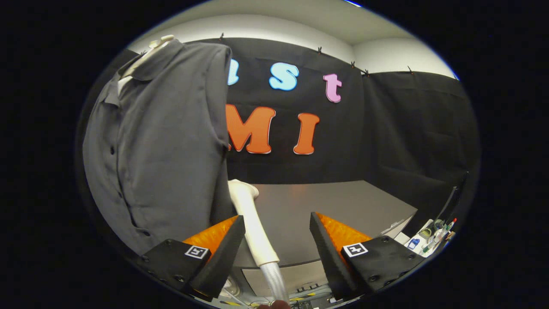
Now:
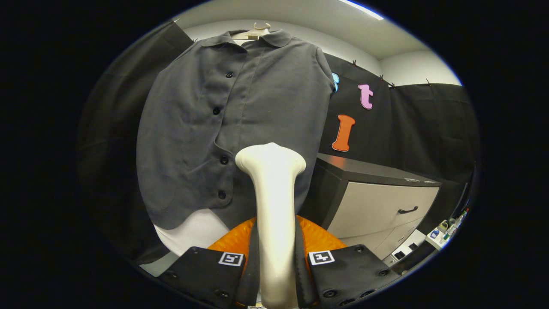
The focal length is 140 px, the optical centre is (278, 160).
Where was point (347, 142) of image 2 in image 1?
[311, 144]
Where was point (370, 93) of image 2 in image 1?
[338, 84]
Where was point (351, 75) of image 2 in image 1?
[315, 65]
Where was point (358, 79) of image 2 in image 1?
[323, 68]
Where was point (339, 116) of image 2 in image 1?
[299, 115]
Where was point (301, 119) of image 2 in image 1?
[182, 203]
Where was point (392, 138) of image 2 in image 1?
[366, 132]
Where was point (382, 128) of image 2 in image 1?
[353, 122]
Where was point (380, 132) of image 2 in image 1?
[351, 127]
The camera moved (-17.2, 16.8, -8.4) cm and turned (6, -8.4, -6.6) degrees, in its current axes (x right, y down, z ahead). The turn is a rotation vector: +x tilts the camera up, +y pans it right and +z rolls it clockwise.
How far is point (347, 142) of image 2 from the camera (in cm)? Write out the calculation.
In image 1: (311, 144)
Lens distortion: too large to triangulate
Depth ~ 100.6 cm
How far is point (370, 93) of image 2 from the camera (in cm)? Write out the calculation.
In image 1: (338, 84)
Lens distortion: too large to triangulate
Depth ~ 93.6 cm
